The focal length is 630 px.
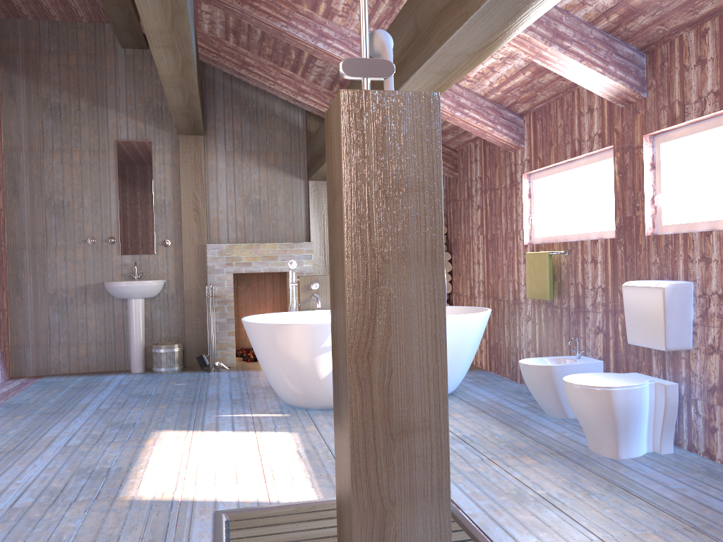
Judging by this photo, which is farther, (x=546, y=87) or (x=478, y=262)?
(x=478, y=262)

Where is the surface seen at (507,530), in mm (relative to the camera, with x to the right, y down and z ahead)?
(566, 1006, 2429)

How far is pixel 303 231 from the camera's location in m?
6.99

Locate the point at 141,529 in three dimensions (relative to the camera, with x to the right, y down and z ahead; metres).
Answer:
(-0.89, 1.05, 2.53)

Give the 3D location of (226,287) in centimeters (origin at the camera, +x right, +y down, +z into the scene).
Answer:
(-142, 17, 660)

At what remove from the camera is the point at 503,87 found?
15.5 feet

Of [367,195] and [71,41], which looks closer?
[367,195]

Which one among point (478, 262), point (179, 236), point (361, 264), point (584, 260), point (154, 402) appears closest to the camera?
point (361, 264)

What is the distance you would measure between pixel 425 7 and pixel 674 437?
104 inches

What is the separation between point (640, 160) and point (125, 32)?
4949mm

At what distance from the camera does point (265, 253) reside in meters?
6.69

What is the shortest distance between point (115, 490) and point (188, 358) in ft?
12.1

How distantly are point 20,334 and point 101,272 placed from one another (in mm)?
995

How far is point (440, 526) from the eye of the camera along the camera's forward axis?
1581mm

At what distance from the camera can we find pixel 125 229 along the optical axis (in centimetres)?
655

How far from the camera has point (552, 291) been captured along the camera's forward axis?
4.57 meters

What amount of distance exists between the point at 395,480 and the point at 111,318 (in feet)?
18.6

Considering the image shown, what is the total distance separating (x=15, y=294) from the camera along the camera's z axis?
635 centimetres

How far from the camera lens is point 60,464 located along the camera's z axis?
3427 millimetres

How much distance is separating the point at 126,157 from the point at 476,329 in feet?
13.6

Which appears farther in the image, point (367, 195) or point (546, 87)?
point (546, 87)

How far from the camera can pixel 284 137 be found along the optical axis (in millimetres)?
6935

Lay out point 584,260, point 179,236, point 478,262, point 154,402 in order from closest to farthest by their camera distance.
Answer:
point 584,260, point 154,402, point 478,262, point 179,236
